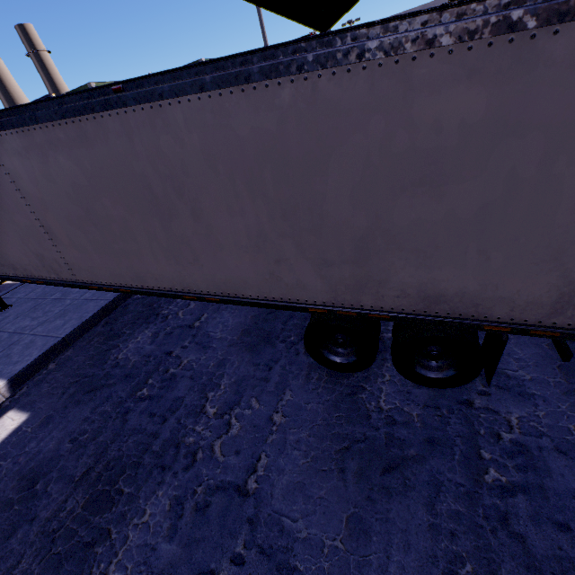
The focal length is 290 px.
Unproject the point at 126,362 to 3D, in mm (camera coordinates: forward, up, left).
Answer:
(5566, -1452, 3122)

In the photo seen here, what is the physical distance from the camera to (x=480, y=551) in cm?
264

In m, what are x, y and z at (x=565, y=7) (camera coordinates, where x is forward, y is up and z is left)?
(1.78, 1.73, -1.72)

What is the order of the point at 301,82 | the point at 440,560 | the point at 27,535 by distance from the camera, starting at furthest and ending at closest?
the point at 27,535
the point at 440,560
the point at 301,82

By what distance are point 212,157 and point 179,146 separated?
1.35 feet

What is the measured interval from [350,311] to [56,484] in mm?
4517

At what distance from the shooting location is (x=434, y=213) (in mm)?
2715

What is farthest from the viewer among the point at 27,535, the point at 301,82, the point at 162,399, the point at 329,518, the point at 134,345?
the point at 134,345

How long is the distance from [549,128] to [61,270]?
7031mm

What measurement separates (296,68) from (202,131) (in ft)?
3.75

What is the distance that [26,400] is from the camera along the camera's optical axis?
5.18 m

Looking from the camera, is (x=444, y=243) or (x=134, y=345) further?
(x=134, y=345)

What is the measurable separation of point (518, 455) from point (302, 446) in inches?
96.4

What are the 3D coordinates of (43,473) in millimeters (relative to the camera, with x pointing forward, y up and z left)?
(3967, -2572, 3366)

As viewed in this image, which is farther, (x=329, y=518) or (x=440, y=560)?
(x=329, y=518)

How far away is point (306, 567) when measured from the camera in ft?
9.01

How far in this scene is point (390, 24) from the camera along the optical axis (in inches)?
83.0

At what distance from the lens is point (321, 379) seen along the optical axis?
4.49m

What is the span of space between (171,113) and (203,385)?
12.7ft

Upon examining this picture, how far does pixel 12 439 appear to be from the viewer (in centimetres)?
452

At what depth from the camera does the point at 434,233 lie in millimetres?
2818

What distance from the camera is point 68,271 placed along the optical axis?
532 centimetres
